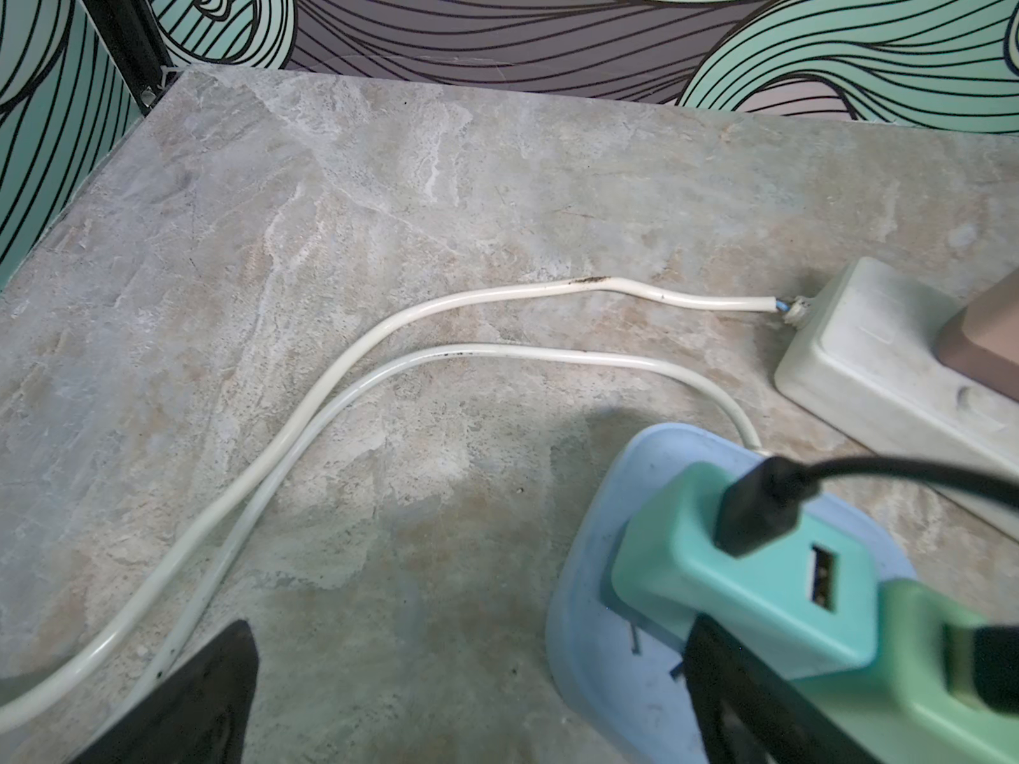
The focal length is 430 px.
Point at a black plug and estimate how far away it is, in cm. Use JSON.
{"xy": [753, 495], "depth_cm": 7.6}
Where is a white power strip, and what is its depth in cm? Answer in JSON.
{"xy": [858, 370], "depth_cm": 16.9}
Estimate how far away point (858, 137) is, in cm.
32.1
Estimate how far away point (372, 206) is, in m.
0.260
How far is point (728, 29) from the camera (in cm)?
32.9
